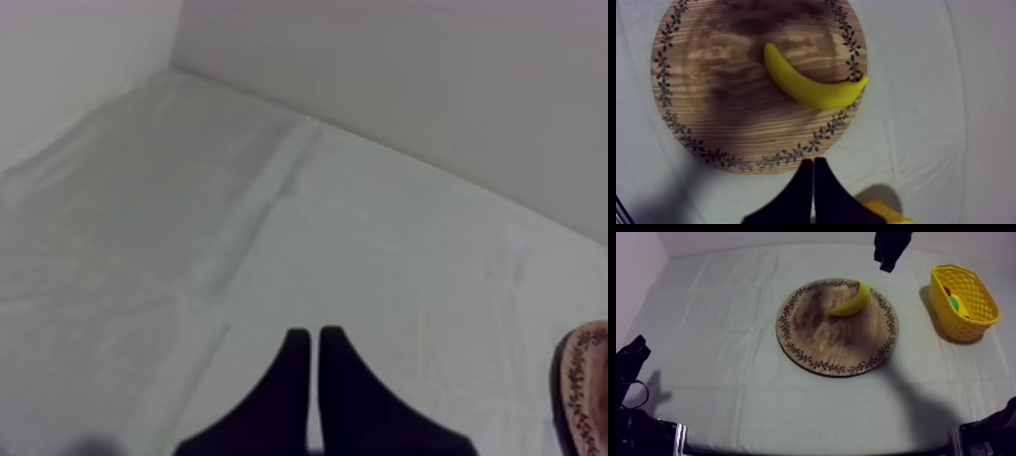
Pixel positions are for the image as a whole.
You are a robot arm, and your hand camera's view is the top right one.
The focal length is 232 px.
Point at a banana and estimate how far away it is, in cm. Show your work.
Location: (809, 83)
Edges: (766, 67), (858, 96)
Size in pixels = sqrt((858 - 766)^2 + (96 - 67)^2) = 96 px
Real size: about 12.5 cm
Distance from the camera = focal length * real size / size in pixels = 232 * 12.5 / 96 = 30.2 cm
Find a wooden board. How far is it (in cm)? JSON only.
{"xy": [705, 89], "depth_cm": 27.4}
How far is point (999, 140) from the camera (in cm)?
49.5
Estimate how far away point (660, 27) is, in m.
0.234
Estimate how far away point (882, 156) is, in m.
0.379
